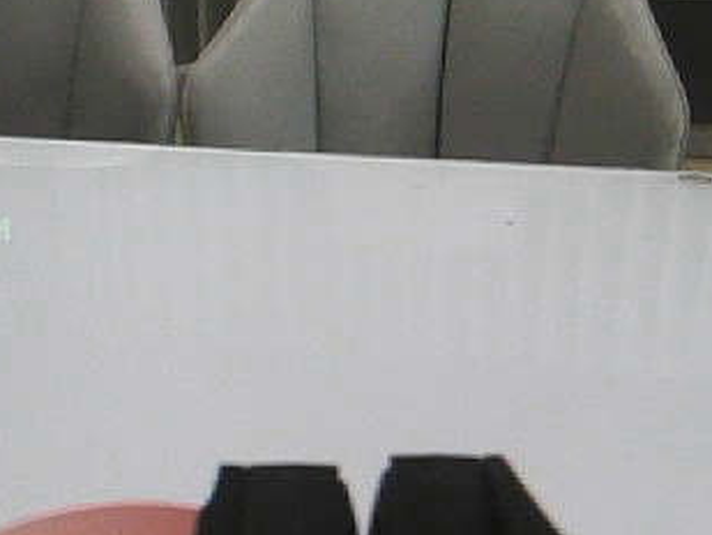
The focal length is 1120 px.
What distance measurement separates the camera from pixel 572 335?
63.0 centimetres

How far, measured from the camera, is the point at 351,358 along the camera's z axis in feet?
1.979

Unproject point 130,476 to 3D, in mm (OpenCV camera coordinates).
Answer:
(-100, 92, 502)

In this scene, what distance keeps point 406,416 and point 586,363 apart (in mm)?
112

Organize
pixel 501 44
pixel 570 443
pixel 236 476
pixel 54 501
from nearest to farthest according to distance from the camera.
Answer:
pixel 236 476
pixel 54 501
pixel 570 443
pixel 501 44

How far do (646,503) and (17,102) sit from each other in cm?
89.1

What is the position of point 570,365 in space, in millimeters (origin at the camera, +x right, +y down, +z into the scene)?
(113, 52, 599)

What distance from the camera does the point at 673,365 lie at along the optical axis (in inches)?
23.59

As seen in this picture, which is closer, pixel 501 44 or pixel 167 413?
pixel 167 413

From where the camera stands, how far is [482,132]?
45.88 inches

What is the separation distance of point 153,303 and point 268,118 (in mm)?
491

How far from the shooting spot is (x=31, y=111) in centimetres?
118.1

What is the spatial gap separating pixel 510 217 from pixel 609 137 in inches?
12.62

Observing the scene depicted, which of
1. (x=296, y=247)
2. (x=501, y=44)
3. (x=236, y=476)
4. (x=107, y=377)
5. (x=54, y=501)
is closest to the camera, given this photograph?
(x=236, y=476)

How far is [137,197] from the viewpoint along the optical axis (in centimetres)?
83.1

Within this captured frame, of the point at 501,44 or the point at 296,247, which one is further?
the point at 501,44

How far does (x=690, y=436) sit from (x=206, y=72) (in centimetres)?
68.8

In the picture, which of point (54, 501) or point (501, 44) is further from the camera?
point (501, 44)

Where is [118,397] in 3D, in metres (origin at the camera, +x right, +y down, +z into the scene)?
(-0.118, 0.065, 0.563)

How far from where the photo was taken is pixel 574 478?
19.78 inches

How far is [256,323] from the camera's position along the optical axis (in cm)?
64.0

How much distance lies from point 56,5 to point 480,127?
1.494 ft

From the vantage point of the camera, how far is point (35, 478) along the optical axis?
50.0 centimetres
